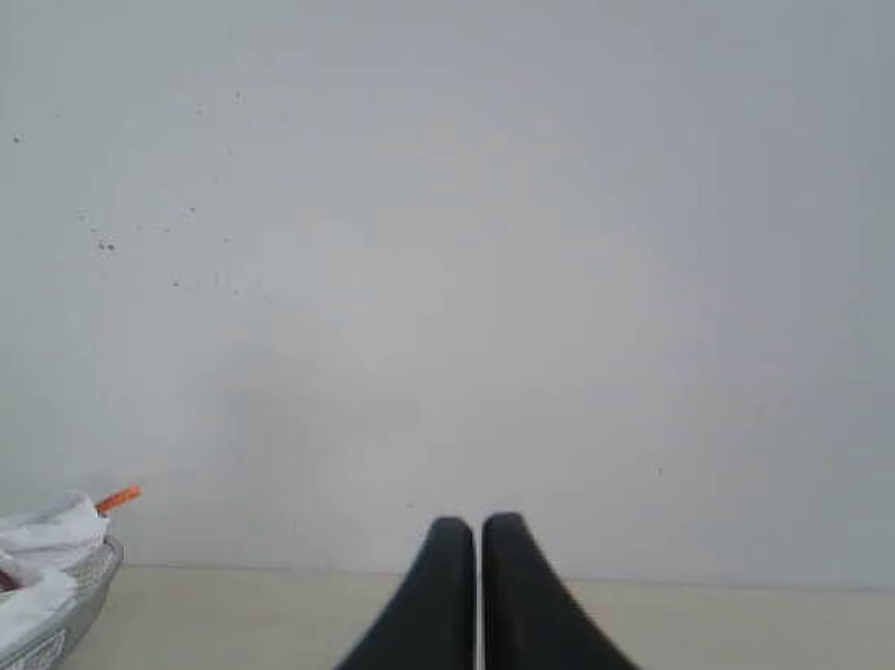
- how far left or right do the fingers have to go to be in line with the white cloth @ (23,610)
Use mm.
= 230 to the left
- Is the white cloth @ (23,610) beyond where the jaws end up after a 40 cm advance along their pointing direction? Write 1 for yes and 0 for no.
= 0
